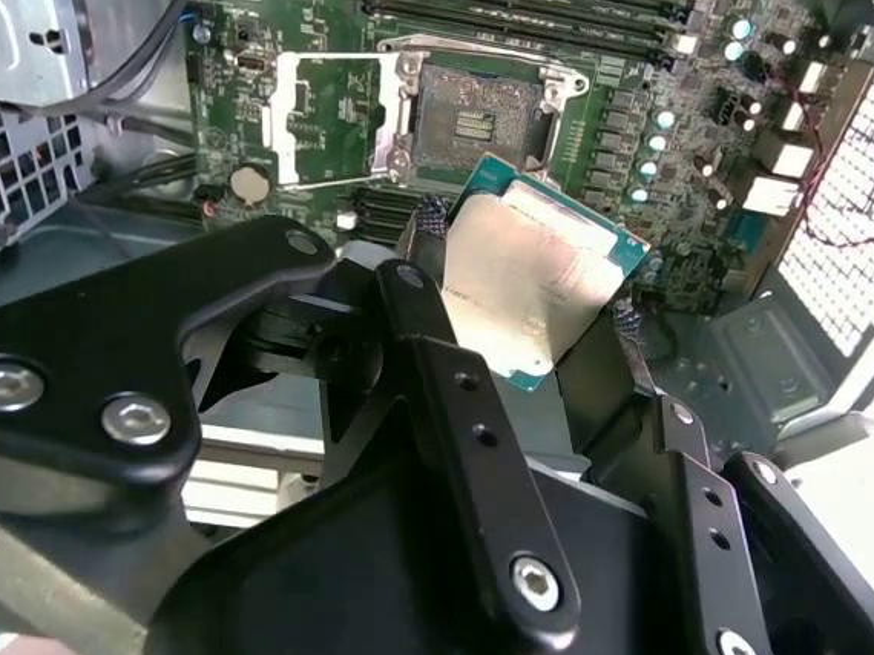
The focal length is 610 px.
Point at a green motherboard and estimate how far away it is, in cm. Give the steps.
Location: (354, 85)
Opposite edges: (198, 137), (756, 137)
Apparent size = 756 - 198 = 558 px
True size ≈ 28.6 cm
Depth = focal length * true size / apparent size = 610 * 28.6 / 558 = 31.3 cm
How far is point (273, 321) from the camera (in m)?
0.099
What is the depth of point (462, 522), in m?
0.065
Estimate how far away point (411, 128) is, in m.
0.308
